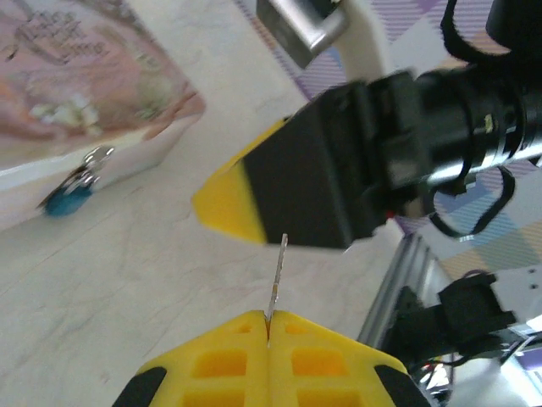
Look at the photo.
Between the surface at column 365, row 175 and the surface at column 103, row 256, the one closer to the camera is the surface at column 365, row 175.
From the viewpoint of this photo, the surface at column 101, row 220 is 27.2 cm away.
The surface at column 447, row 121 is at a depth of 14.8 cm.
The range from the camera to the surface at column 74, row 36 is 23.5 cm.
